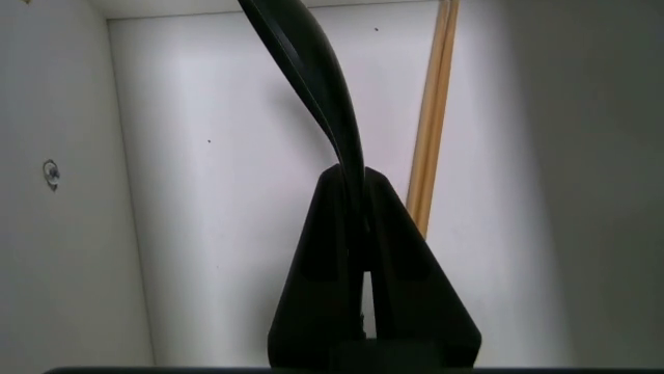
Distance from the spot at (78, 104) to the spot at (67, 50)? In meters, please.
0.023 meters
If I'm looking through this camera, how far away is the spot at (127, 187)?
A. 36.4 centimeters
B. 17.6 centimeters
B
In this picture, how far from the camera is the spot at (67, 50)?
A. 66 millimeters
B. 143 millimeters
B
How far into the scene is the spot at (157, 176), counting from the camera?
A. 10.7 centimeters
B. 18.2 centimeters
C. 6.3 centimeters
B
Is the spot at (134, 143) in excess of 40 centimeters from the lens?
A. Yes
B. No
B
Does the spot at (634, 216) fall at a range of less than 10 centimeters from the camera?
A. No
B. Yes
A
